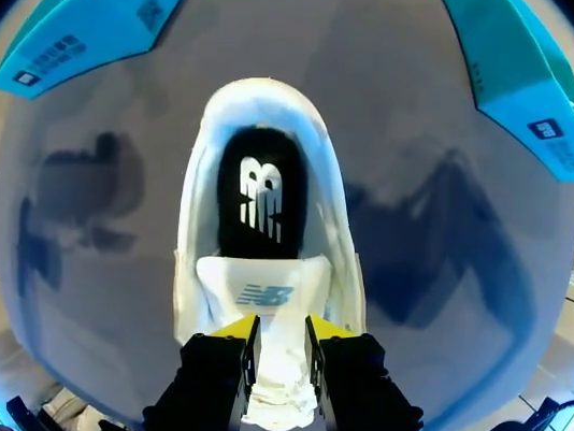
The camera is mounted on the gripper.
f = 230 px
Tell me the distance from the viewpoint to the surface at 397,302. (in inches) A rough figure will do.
8 inches
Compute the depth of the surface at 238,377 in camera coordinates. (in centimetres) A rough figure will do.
6 centimetres
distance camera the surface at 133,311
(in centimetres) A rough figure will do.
20 centimetres
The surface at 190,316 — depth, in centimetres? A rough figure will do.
10 centimetres
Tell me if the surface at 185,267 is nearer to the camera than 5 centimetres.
No
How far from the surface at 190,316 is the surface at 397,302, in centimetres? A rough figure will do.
19 centimetres
